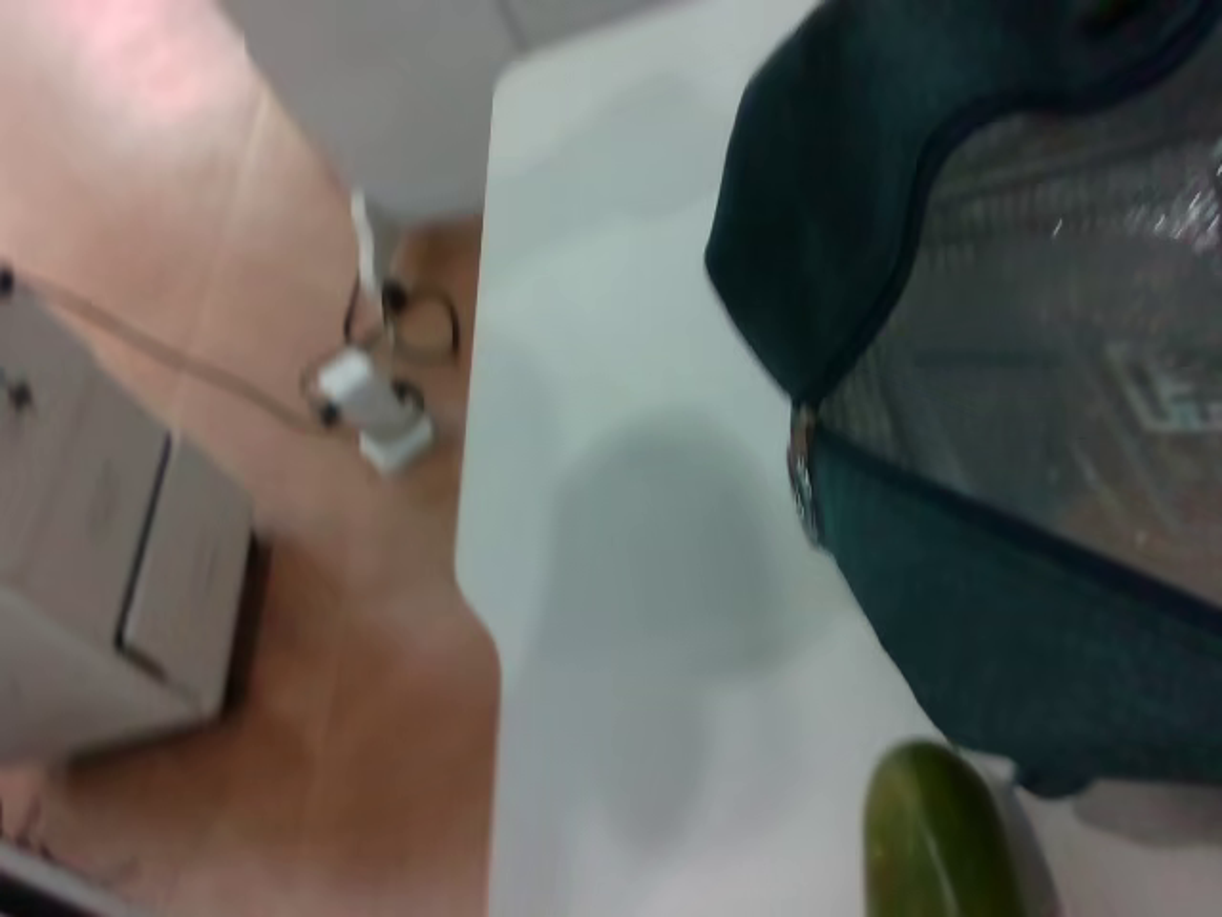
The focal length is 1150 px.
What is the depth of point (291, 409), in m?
2.040
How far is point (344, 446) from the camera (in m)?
1.940
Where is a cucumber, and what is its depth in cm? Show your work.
Location: (940, 860)
Endpoints: (865, 829), (1003, 829)
Apparent size = 1003 − 865 = 138 px
True size ≈ 3.8 cm
Depth = focal length × true size / apparent size = 1150 × 3.8 / 138 = 31.7 cm
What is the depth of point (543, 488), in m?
0.505
